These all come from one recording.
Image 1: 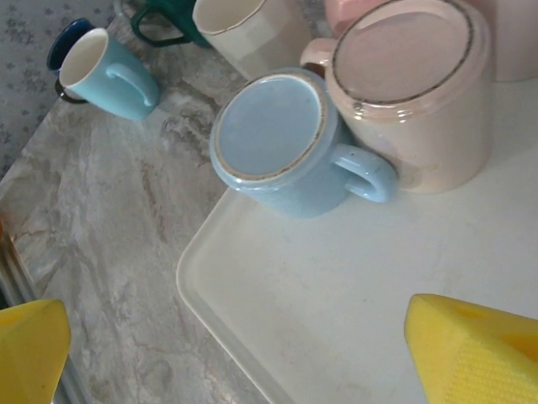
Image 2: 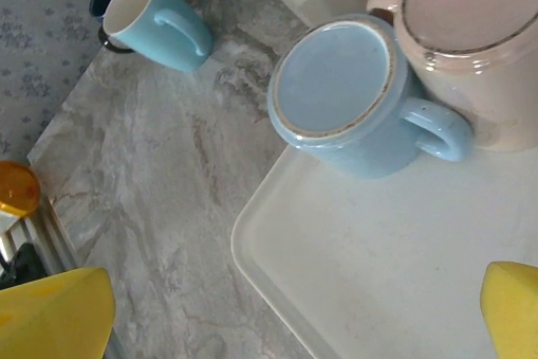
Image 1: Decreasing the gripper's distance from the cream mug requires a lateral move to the right.
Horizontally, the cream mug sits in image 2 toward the right.
